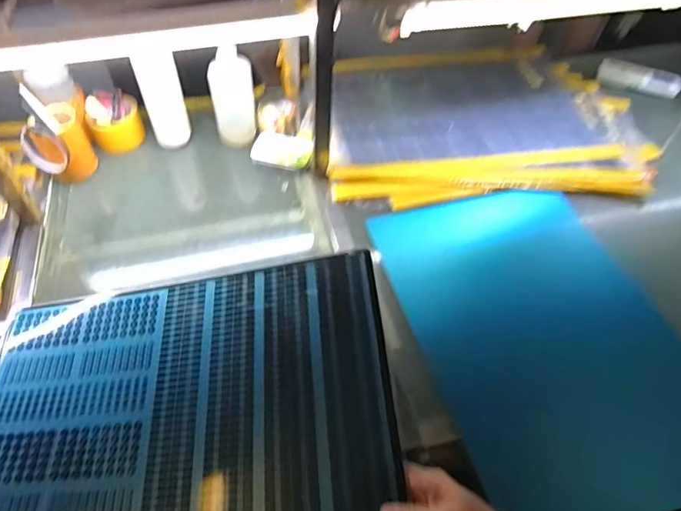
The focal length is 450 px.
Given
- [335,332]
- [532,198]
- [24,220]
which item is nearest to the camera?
[335,332]

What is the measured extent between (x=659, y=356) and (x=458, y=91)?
64.4cm

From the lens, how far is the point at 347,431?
0.450 metres

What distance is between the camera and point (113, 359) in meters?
0.536

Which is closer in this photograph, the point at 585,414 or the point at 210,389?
the point at 210,389

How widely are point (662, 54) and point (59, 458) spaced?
1.596m

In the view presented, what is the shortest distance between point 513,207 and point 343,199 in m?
0.307

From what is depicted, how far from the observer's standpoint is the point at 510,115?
96.5 cm

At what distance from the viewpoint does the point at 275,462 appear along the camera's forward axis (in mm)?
444

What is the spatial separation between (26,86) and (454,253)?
0.827 meters

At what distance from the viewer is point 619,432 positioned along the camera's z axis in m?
0.667

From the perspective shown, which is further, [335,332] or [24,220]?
[24,220]

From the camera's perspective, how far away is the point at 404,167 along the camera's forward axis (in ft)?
2.652

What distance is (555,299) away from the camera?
78.9 centimetres

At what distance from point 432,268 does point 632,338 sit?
0.371 meters

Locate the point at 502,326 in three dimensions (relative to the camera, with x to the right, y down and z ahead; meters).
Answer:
(0.297, 0.134, 0.856)

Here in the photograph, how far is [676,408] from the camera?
60.3 cm

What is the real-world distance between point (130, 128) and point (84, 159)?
10.5cm

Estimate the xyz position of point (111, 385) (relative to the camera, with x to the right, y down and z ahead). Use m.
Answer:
(-0.279, 0.158, 0.516)

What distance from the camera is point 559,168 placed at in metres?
0.856

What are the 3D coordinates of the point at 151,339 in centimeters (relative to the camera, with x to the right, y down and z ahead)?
(-24.0, 10.7, 54.6)

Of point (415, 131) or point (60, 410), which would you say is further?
point (415, 131)

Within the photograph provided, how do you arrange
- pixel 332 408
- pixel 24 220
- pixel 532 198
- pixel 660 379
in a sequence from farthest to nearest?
pixel 532 198 > pixel 24 220 > pixel 660 379 > pixel 332 408
